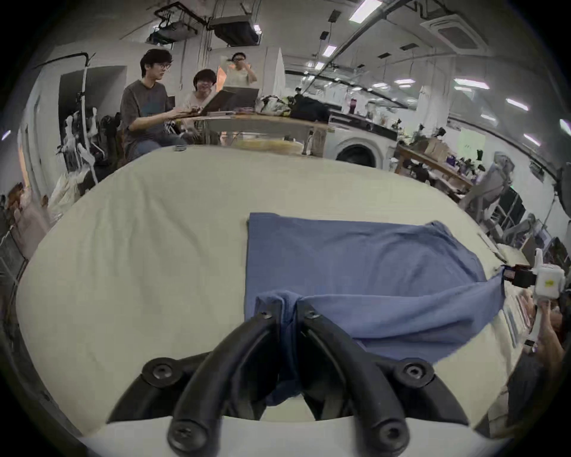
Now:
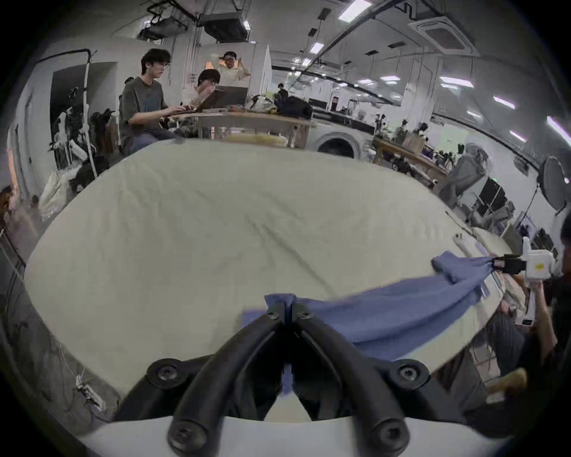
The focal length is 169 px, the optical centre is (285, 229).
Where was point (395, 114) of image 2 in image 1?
[410, 118]
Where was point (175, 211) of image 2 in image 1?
[146, 259]
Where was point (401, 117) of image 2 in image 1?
[417, 122]
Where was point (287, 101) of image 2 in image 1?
[302, 102]
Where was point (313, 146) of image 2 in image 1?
[332, 153]
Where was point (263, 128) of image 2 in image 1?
[276, 133]
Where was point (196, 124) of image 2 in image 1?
[203, 129]
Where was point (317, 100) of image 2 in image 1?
[332, 104]
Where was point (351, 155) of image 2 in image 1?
[372, 164]
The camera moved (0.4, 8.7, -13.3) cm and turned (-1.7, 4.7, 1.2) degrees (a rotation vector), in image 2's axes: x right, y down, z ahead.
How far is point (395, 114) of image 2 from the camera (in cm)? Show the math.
In image 1: (410, 118)
Lens distortion: too large to triangulate
Estimated depth ≈ 472.9 cm
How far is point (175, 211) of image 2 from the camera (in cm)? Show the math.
In image 1: (146, 259)
Lens distortion: too large to triangulate
Estimated depth ≈ 32.6 cm
